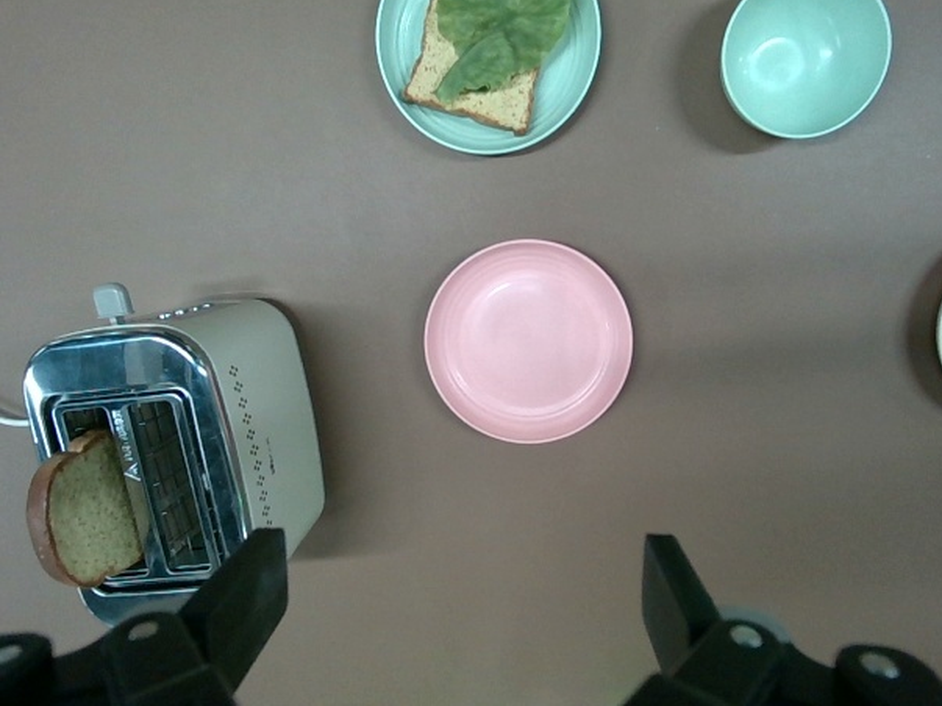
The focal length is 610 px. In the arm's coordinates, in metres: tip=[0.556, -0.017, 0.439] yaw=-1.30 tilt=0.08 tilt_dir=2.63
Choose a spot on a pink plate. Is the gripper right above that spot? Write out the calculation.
Pink plate: pixel (528, 327)
Where the gripper would land: (520, 334)
Error right in the image ~ 0.007 m
Error up in the image ~ 0.008 m
Image right, in the arm's axes = (cos(yaw), sin(yaw)) = (cos(-1.30), sin(-1.30)) = (0.267, -0.964)
Image up, in the arm's axes = (-sin(yaw), cos(yaw)) = (0.964, 0.267)
Move = error right * image right + error up * image up = 0.007 * (0.267, -0.964) + 0.008 * (0.964, 0.267) = (0.010, -0.005) m
New position = tip + move = (0.556, -0.017) + (0.010, -0.005) = (0.566, -0.022) m
Distance to move = sqrt(0.010**2 + (-0.005)**2) = 0.011 m
Lined up (within 0.02 m)? 0.011 < 0.02, so yes
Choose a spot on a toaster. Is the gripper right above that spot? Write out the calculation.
Toaster: pixel (199, 392)
Where the gripper would land: (520, 334)
Error right in the image ~ -0.231 m
Error up in the image ~ -0.015 m
Image right, in the arm's axes = (cos(yaw), sin(yaw)) = (cos(-1.30), sin(-1.30)) = (0.267, -0.964)
Image up, in the arm's axes = (-sin(yaw), cos(yaw)) = (0.964, 0.267)
Move = error right * image right + error up * image up = -0.231 * (0.267, -0.964) + (-0.015) * (0.964, 0.267) = (-0.076, 0.219) m
New position = tip + move = (0.556, -0.017) + (-0.076, 0.219) = (0.480, 0.202) m
Distance to move = sqrt((-0.076)**2 + 0.219**2) = 0.232 m
Lined up (within 0.02 m)? 0.232 >= 0.02, so no
